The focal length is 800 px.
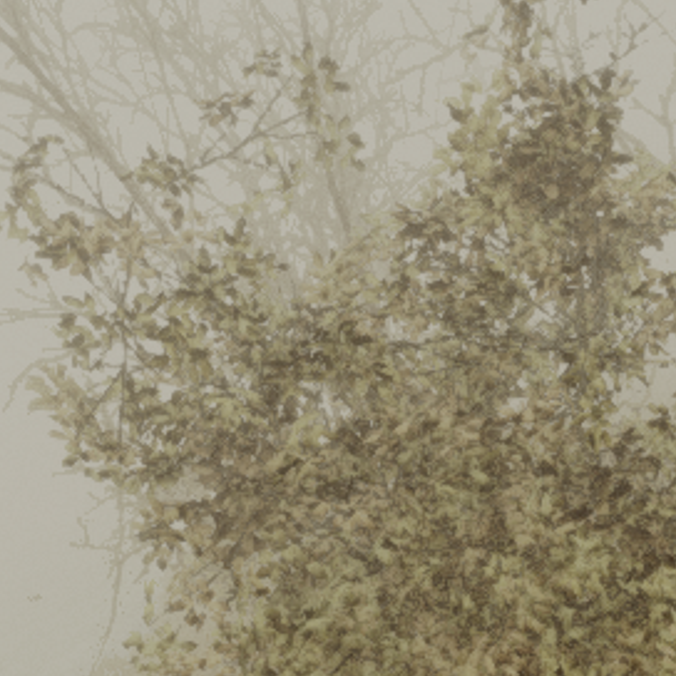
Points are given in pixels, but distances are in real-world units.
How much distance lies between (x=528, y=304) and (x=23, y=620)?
81.6 ft

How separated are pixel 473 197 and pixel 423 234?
20.0 inches

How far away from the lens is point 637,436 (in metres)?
5.23

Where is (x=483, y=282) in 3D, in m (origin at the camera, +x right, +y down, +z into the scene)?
(0.85, -0.31, 4.44)

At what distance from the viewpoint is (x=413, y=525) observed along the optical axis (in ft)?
15.0

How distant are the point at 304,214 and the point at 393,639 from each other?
19.8 feet

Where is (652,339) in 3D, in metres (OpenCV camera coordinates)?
(2.03, 0.01, 4.84)

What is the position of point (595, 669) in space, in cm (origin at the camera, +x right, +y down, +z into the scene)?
(147, 187, 428)

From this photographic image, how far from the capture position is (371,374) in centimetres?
439

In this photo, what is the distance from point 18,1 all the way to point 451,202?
467cm

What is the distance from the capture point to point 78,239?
4.79 m

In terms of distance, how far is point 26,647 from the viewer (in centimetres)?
2204

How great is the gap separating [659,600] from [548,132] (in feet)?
8.95

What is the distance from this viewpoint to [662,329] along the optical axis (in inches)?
192

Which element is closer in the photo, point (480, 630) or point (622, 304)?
point (622, 304)

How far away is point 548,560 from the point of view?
493 cm

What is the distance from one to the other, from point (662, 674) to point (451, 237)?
2723mm

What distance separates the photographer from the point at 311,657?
15.0 feet
